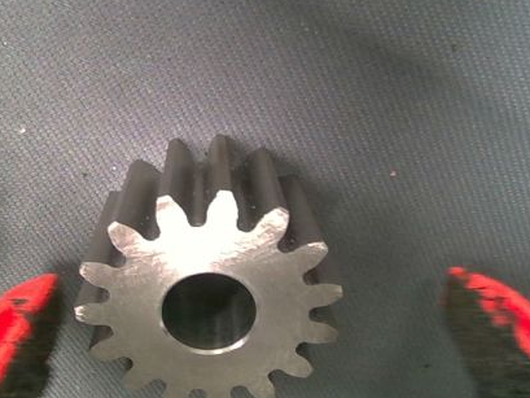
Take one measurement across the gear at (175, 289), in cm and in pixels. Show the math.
True size ≈ 3.8 cm
Edge pixels: (92, 325), (316, 229)
Size in the image = √((316 − 92)² + (325 − 229)²) = 244 px
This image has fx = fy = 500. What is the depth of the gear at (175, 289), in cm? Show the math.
Distance from the camera = focal length × true size ÷ size in the image = 500 × 3.8 ÷ 244 = 7.8 cm
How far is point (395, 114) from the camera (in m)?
0.093
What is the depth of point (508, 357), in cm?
7.7
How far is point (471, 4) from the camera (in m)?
0.086
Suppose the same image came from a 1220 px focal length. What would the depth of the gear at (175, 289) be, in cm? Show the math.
Distance from the camera = focal length × true size ÷ size in the image = 1220 × 3.8 ÷ 244 = 19.0 cm
